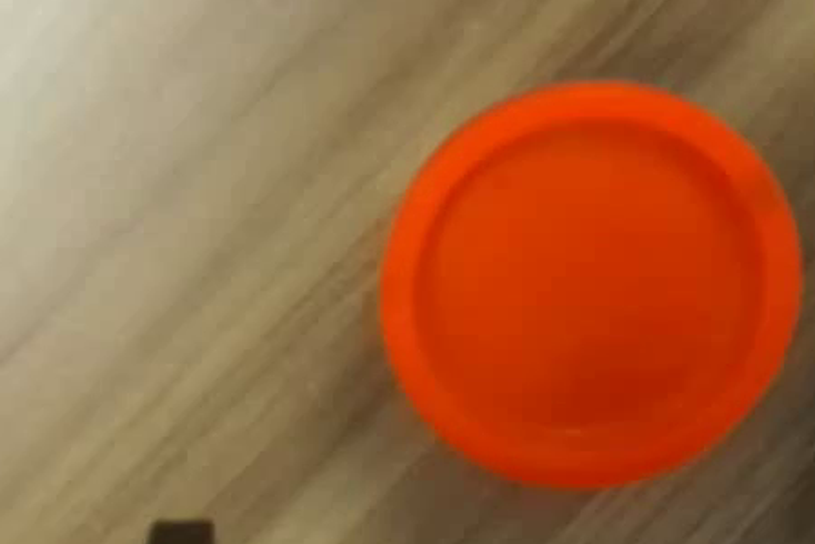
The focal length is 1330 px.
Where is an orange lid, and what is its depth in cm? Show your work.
Location: (588, 257)
Edges: (382, 284), (801, 284)
Size in pixels = 801 - 382 = 419 px
Physical size ≈ 5.1 cm
Depth = focal length * physical size / size in pixels = 1330 * 5.1 / 419 = 16.2 cm
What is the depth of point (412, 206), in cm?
16.2
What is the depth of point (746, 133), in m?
0.210
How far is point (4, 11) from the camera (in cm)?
20.8
